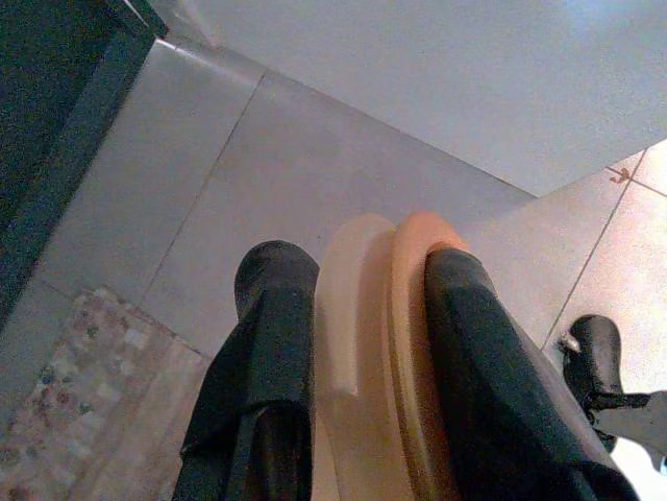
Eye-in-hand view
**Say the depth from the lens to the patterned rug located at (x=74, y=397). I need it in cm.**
69.8 centimeters

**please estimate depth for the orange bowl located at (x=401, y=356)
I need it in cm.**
6.6 centimeters

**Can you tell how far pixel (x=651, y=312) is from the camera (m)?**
0.601 meters

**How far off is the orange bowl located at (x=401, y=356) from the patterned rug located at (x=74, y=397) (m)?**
0.804 meters

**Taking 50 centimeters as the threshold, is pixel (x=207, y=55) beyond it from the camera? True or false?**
true

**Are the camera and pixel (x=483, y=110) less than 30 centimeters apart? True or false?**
false

